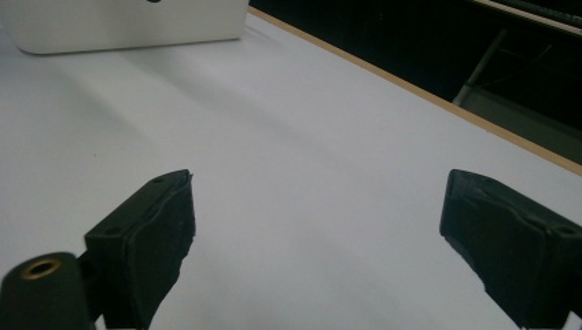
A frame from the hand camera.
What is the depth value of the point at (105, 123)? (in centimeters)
Roughly 23.6 cm.
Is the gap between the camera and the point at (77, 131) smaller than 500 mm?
Yes
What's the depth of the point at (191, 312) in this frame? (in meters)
The camera is 0.144 m from the point at (191, 312).
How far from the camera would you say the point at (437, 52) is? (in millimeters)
Roughly 1740 mm.
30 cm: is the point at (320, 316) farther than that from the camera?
No
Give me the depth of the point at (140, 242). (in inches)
Around 2.5 in.
